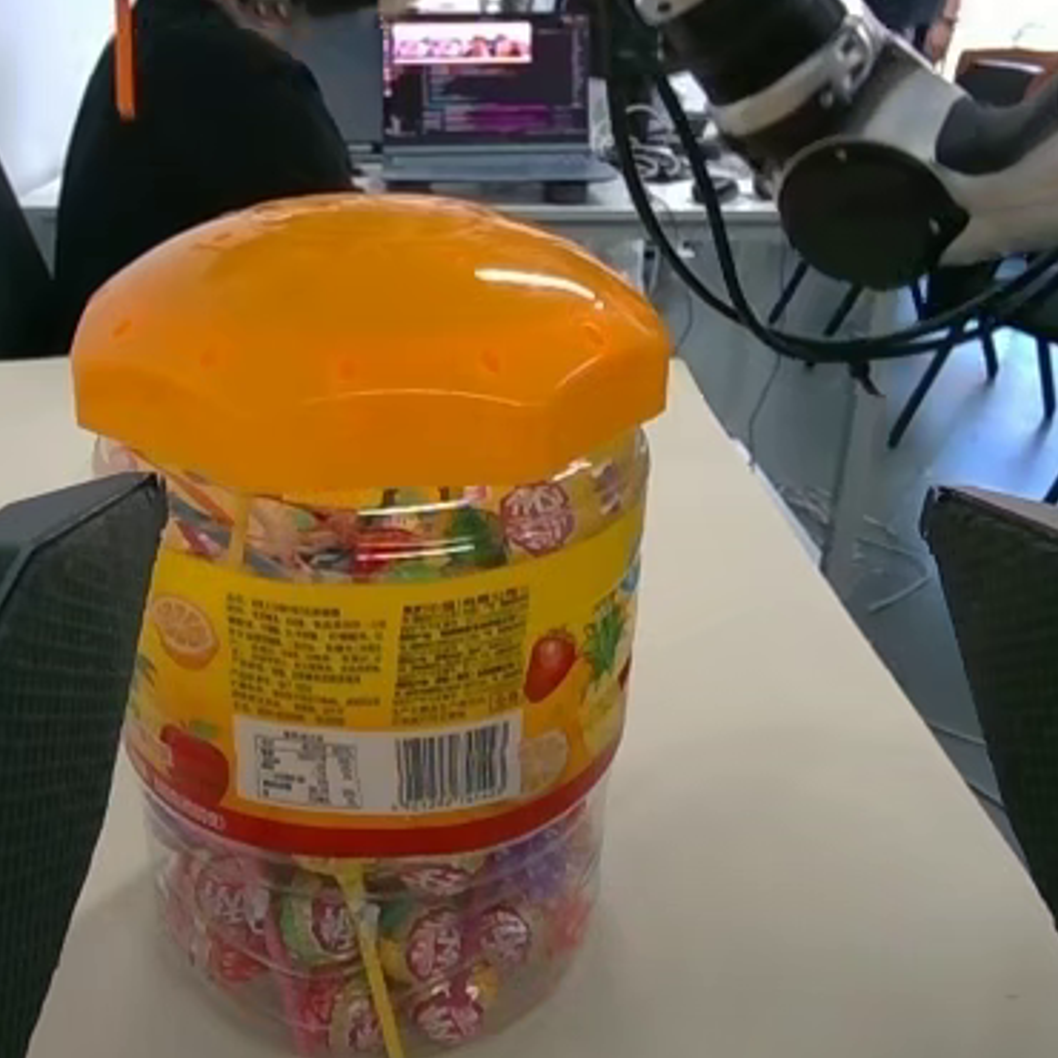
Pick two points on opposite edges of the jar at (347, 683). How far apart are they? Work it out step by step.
Physical size ≈ 21.3 cm
Edges: (320, 1054), (383, 198)
Size in the image = √((383 − 320)² + (1054 − 198)²) = 858 px
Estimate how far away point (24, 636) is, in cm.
7.0
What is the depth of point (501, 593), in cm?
22.9
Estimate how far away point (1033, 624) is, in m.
0.085
